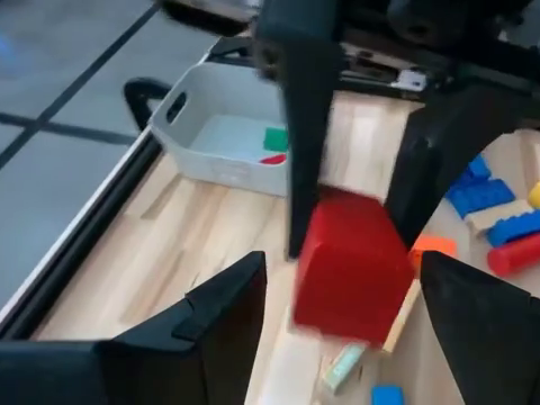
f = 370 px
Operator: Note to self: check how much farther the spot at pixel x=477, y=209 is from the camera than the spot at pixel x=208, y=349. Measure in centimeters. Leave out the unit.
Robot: 33.7
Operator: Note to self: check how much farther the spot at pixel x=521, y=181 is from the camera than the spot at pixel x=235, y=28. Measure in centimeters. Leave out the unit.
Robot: 27.1
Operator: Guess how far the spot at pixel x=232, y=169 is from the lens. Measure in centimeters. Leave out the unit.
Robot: 43.1
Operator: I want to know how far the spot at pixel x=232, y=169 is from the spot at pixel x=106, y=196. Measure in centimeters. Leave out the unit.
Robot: 15.8
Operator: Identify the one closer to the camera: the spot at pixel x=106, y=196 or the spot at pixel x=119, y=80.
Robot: spot at pixel x=106, y=196
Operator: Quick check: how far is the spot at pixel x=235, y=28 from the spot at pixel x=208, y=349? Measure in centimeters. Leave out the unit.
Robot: 13.6
